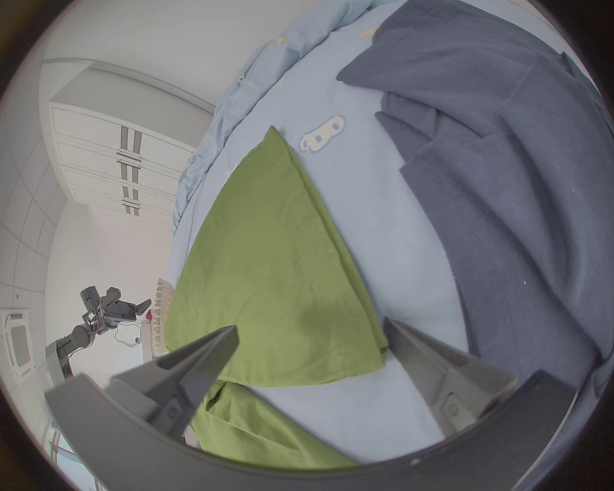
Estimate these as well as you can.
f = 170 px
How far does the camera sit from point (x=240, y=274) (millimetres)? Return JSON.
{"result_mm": 165}
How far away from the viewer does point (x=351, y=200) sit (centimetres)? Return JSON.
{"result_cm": 10.2}
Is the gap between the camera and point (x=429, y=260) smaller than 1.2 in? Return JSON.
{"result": false}
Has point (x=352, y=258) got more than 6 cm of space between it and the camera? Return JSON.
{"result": true}
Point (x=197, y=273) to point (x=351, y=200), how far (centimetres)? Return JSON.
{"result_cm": 26.2}
